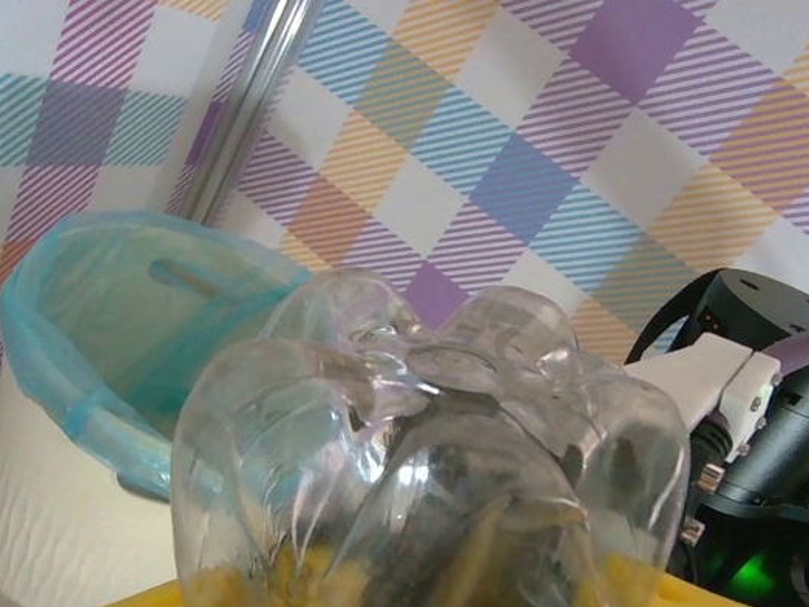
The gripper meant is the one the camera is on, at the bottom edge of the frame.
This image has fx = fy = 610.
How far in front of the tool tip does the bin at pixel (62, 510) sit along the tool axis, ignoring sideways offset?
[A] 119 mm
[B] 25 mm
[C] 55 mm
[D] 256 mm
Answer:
[D]
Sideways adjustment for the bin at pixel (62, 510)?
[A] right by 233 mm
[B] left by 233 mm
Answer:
[B]
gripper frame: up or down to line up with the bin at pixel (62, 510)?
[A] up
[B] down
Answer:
[B]
